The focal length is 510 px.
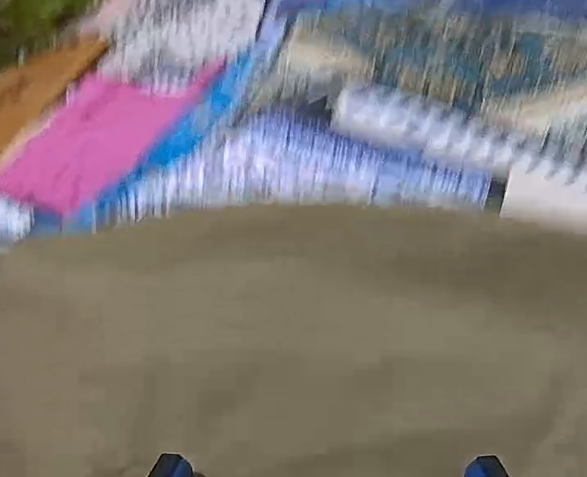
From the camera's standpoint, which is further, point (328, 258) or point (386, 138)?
point (386, 138)

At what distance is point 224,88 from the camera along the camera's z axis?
0.34 metres

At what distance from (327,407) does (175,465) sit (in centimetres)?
4.6

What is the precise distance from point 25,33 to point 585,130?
5.109 feet

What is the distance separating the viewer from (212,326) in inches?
6.07

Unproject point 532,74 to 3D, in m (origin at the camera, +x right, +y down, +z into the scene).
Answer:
(0.132, -0.099, 0.256)

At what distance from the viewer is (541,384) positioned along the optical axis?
13.1cm

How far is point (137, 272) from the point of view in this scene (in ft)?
0.57

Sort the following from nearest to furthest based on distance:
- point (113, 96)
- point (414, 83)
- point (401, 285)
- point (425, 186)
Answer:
point (401, 285), point (425, 186), point (414, 83), point (113, 96)

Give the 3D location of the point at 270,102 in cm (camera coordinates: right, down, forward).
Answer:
(-1.3, -7.3, 26.4)

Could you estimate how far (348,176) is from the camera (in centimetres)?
21.4

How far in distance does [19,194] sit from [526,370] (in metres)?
0.45

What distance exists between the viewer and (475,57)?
10.34 inches

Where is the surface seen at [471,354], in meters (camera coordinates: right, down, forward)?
(0.053, 0.033, 0.141)

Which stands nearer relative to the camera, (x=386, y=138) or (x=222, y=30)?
(x=386, y=138)

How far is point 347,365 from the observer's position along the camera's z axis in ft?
0.47

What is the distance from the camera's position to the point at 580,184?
214 mm

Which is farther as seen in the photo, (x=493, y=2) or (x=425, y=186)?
(x=493, y=2)

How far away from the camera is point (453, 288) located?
15.6cm

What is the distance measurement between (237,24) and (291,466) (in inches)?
20.34

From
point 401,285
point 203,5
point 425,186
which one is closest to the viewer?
point 401,285

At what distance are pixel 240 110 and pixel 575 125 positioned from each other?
19.1 centimetres

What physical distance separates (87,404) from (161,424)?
27 millimetres
